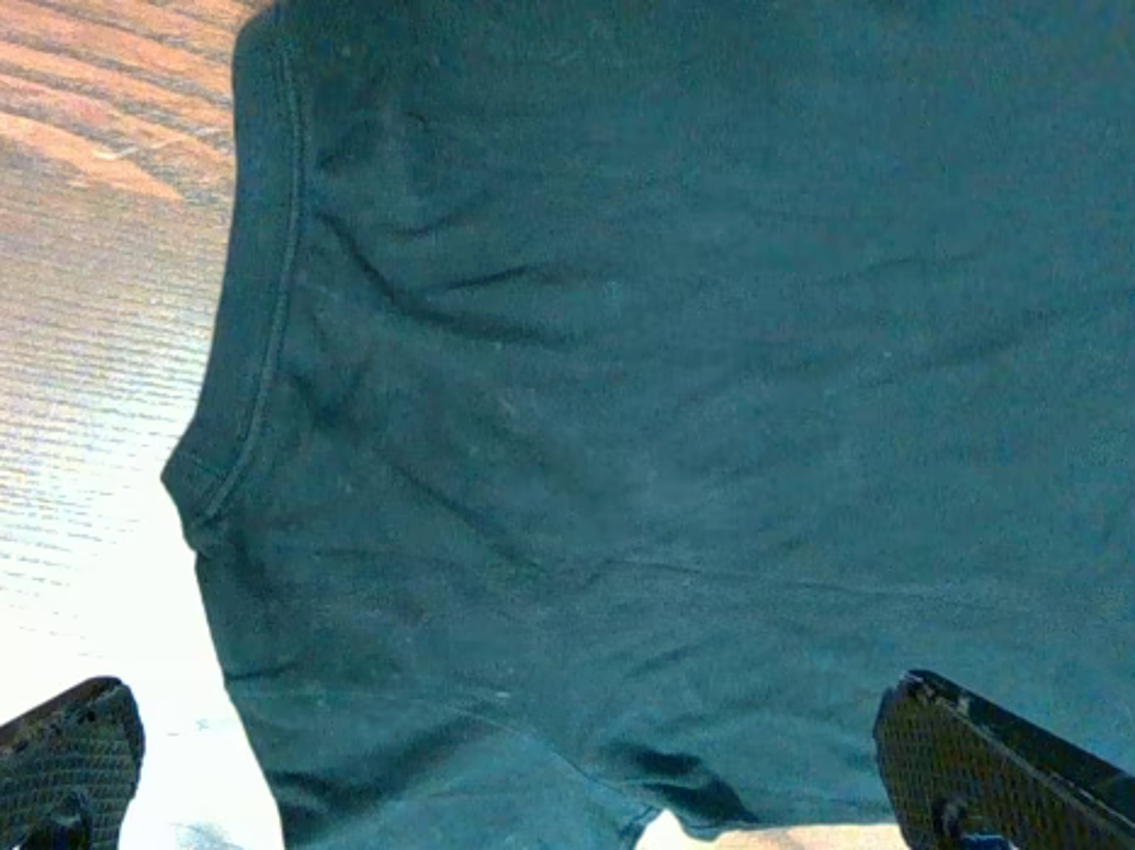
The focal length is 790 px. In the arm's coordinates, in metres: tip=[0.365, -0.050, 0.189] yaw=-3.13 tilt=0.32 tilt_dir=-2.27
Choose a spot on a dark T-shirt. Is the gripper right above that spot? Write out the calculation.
Dark T-shirt: pixel (740, 404)
Going straight down, the gripper lands at: (393, 414)
Error right in the image ~ 0.134 m
Error up in the image ~ 0.000 m
Image right, in the arm's axes = (cos(yaw), sin(yaw)) = (cos(-3.13), sin(-3.13)) = (-1.000, -0.012)
Image up, in the arm's axes = (-sin(yaw), cos(yaw)) = (0.012, -1.000)
Move = error right * image right + error up * image up = 0.134 * (-1.000, -0.012) + 0.000 * (0.012, -1.000) = (-0.134, -0.002) m
Goal = tip + move = (0.365, -0.050) + (-0.134, -0.002) = (0.231, -0.052) m
Distance to move = sqrt((-0.134)**2 + (-0.002)**2) = 0.134 m
Lined up (within 0.02 m)? 0.134 >= 0.02, so no
